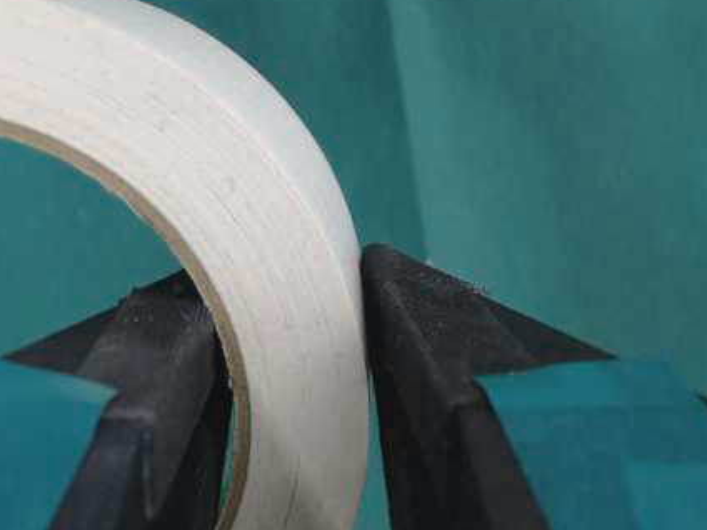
What's the spatial distance between the spot at pixel [427, 94] and the spot at pixel [606, 17] in centimeters? Number only.
Answer: 5.9
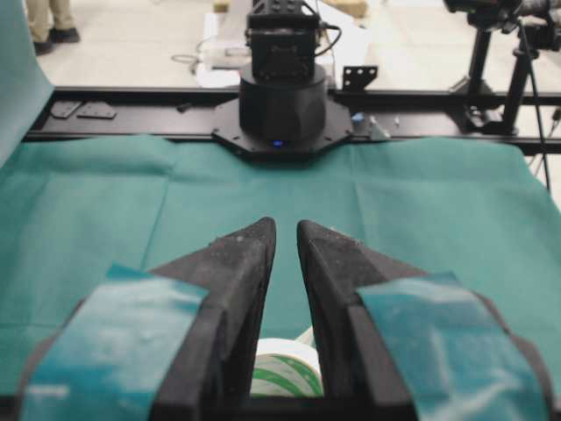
What's the spatial distance between the spot at pixel [94, 218] and the spot at pixel [465, 174] in centimeters? Number only.
Answer: 47.9
